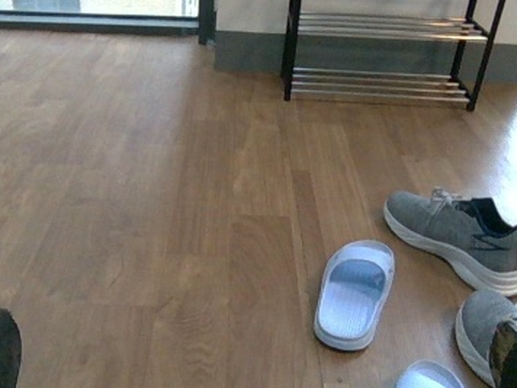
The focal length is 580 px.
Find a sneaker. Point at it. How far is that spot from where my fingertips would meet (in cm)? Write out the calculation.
Where the fingertips would meet: pixel (249, 332), depth ≈ 10.2 cm
Sneaker: pixel (465, 231), depth ≈ 91.0 cm
Forward = object depth - fingertip depth = 91.0 - 10.2 = 80.8 cm
Right of the fingertips ≈ 41.2 cm
Down from the fingertips ≈ 1.2 cm
Distance = sqrt(forward^2 + right^2 + down^2) = sqrt(80.8^2 + 41.2^2 + 1.2^2) = 90.7 cm
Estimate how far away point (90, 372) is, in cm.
72.1
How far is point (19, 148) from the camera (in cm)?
123.7
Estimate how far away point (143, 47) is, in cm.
188.4
